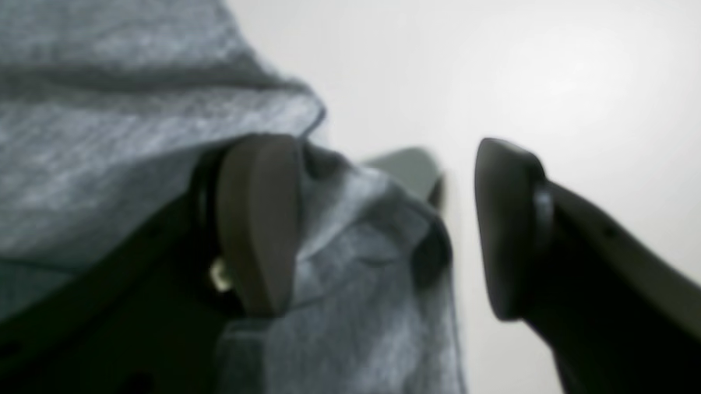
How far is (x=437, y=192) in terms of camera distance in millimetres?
122

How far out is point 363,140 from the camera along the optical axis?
0.389 feet

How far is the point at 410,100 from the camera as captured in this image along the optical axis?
119 mm

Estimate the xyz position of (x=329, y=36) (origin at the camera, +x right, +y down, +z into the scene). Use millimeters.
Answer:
(-5, -42, 113)

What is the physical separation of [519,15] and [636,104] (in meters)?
0.05

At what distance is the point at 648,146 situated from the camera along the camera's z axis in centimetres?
13.2

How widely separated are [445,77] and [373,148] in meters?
0.03

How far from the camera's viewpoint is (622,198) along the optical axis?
0.441 feet

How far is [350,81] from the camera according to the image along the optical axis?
0.12m

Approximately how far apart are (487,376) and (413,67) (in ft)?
0.33

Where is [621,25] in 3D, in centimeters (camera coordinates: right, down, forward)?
(8.3, -5.3, 12.4)

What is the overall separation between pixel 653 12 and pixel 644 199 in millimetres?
60

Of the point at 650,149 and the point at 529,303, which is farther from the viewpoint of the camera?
the point at 650,149

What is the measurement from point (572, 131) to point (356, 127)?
0.223 ft

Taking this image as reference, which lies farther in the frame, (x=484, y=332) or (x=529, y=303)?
(x=484, y=332)

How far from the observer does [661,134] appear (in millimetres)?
132

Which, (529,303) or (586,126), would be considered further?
(586,126)

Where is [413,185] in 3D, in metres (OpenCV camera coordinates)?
(0.018, -0.003, 0.121)

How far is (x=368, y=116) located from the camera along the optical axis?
4.65 inches

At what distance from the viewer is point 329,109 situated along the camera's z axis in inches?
4.61
